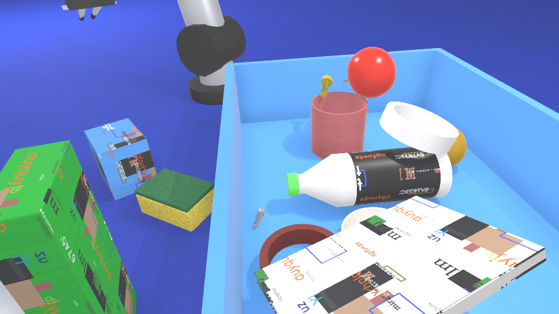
Camera-wise, the box @ x=121, y=156 or point x=301, y=65, which is closer?
[A] the box @ x=121, y=156 [B] point x=301, y=65
A
depth from camera for the bolt @ x=325, y=84
[A] 276 mm [B] 1207 mm [C] 577 mm
C
From the camera's viewpoint, is point x=189, y=205 closer in than point x=197, y=156?
[A] No [B] Yes
B
How far into the scene is point x=465, y=149, counting from the camera?
[A] 252 mm [B] 491 mm
B
